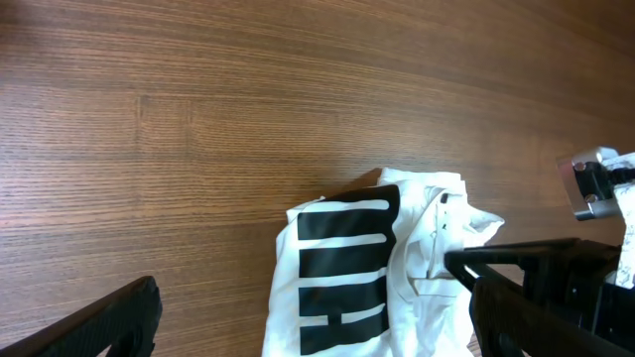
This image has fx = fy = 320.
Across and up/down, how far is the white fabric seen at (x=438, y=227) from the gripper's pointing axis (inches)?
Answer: right: 3.8, then down: 3.0
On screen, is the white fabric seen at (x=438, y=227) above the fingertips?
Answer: yes
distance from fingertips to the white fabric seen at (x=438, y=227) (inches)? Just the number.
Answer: 7.5
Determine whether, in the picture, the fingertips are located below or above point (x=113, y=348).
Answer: above
